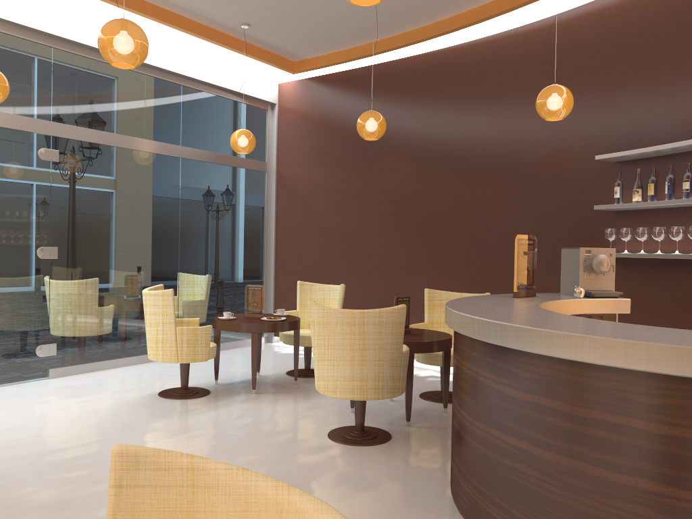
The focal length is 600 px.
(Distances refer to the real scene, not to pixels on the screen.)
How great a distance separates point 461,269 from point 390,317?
297 centimetres

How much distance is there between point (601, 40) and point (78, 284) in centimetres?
580

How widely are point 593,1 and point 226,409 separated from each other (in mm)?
5061

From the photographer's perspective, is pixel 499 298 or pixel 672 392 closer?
pixel 672 392

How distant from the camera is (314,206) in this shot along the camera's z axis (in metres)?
8.35

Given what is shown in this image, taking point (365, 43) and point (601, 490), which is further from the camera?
point (365, 43)

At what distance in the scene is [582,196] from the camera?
5.76 meters

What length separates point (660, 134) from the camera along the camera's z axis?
507 cm

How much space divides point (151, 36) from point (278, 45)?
1577 mm

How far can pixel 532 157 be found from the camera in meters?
6.23

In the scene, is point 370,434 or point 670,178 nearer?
point 370,434

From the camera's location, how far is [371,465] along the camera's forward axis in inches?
152

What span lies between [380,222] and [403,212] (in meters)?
0.37

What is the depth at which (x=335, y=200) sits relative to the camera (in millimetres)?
8139

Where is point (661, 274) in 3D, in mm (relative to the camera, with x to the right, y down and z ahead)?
(2654, 122, 5046)

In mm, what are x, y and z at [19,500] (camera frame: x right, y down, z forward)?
(-1768, 1303, 3242)

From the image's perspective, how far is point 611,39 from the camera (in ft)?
18.1

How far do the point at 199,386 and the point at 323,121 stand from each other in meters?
4.08

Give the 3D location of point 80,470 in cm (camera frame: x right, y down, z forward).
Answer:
(-164, 130, 370)

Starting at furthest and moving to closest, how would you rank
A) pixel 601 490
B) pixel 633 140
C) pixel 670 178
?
pixel 633 140, pixel 670 178, pixel 601 490

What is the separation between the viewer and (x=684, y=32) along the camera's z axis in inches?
192

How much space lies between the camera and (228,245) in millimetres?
8147

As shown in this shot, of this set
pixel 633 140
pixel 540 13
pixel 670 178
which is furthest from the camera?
pixel 540 13
